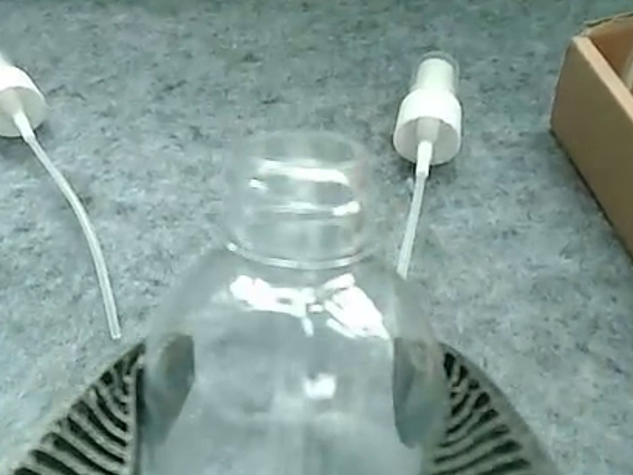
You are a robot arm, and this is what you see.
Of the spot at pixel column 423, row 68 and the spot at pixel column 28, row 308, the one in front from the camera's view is the spot at pixel column 28, row 308.
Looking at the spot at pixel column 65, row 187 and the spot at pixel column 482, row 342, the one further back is the spot at pixel column 65, row 187.
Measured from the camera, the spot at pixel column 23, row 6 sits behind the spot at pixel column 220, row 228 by 3.2 in.
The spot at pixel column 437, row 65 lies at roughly 10.2 in from the camera.
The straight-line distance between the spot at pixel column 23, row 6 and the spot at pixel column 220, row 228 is 6.6 in.
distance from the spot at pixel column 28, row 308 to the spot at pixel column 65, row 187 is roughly 1.9 in
